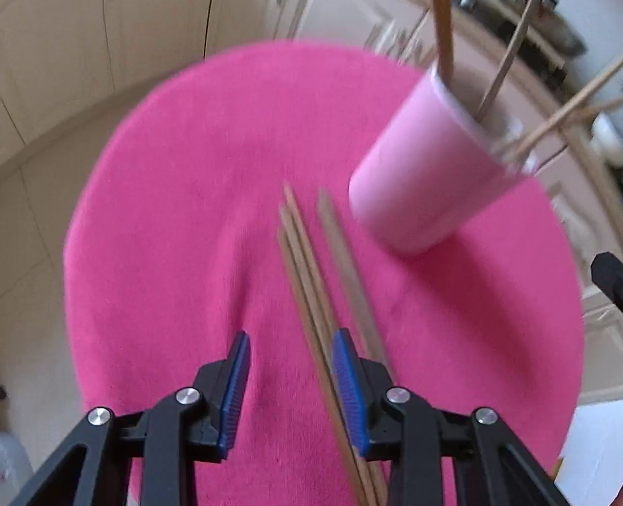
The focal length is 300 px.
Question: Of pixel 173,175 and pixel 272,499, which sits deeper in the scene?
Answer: Pixel 173,175.

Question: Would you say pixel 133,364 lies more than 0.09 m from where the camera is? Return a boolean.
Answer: True

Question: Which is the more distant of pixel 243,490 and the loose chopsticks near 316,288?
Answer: The loose chopsticks near 316,288.

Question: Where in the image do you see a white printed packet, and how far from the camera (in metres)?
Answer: I'd need a view that shows the white printed packet, and this one doesn't.

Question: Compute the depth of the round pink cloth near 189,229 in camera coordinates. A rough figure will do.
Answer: 0.16 m.

